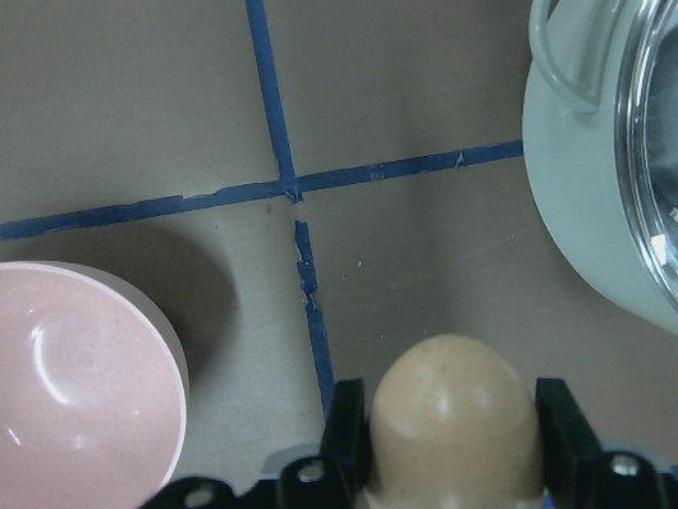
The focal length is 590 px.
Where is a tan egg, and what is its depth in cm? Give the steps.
Pixel: (454, 422)
Opposite edges: (370, 422), (536, 422)
Apparent size = 536 − 370 = 166 px
Physical size ≈ 4.2 cm
Distance = focal length × physical size / apparent size = 590 × 4.2 / 166 = 14.9 cm
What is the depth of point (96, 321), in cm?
33.9
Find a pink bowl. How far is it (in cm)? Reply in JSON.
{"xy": [90, 381], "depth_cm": 34.5}
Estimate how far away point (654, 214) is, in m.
0.248
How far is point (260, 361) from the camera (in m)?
0.364
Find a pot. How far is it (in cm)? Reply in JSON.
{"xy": [664, 137], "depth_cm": 32.8}
